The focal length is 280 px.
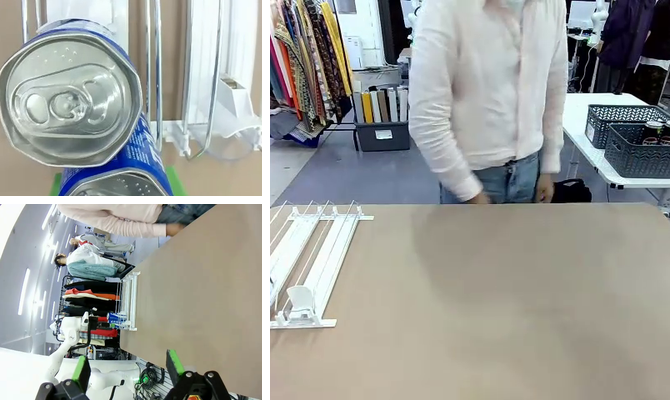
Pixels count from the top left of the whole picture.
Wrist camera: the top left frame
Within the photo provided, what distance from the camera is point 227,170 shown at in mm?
287

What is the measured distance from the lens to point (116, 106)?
9.8 cm

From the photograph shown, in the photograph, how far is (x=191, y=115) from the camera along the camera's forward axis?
24.8 centimetres

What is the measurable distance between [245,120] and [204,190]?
4.96 inches

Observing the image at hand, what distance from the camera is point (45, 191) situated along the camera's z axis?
0.899 feet

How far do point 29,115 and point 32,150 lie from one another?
14mm

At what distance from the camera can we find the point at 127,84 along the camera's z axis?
97mm

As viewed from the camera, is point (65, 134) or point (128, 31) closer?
point (65, 134)

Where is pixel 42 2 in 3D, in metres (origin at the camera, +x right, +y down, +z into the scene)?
(-0.070, -0.077, 0.206)

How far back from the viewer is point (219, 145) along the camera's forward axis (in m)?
0.275

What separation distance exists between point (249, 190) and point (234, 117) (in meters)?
0.149

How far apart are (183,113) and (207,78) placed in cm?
3.9

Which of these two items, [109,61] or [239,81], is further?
[239,81]

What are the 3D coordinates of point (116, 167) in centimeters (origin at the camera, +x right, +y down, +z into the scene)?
(-0.5, 2.8, 10.8)

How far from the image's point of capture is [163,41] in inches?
9.02

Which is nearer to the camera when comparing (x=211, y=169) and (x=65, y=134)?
(x=65, y=134)

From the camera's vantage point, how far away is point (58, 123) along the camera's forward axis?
95mm

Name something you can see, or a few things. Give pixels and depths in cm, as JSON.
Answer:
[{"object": "dispenser", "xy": [209, 25], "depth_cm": 22.4}]
